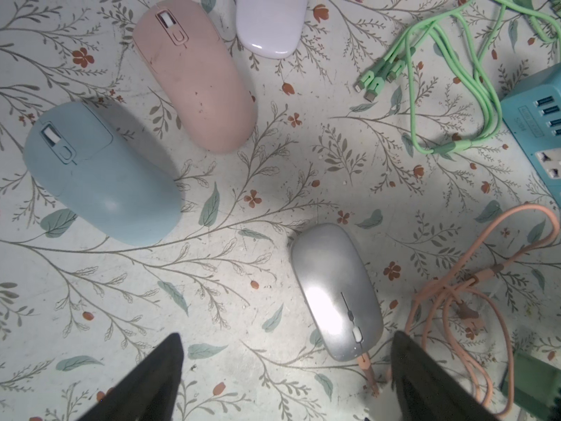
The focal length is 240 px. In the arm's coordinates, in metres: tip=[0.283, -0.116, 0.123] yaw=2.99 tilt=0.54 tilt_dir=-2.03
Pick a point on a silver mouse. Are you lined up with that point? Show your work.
Silver mouse: pixel (338, 291)
Going straight down, the gripper lands at: (262, 278)
Error right in the image ≈ 0.060 m
Error up in the image ≈ -0.007 m
Image right, in the arm's axes = (cos(yaw), sin(yaw)) = (cos(2.99), sin(2.99)) = (-0.989, 0.151)
Image up, in the arm's axes = (-sin(yaw), cos(yaw)) = (-0.151, -0.989)
Move = error right · image right + error up · image up = 0.060 · (-0.989, 0.151) + (-0.007) · (-0.151, -0.989) = (-0.058, 0.016) m
Target = tip + move = (0.283, -0.116) + (-0.058, 0.016) = (0.225, -0.100) m
Distance to move = √((-0.058)² + 0.016²) = 0.060 m
Lined up (within 0.02 m)? 0.060 ≥ 0.02, so no
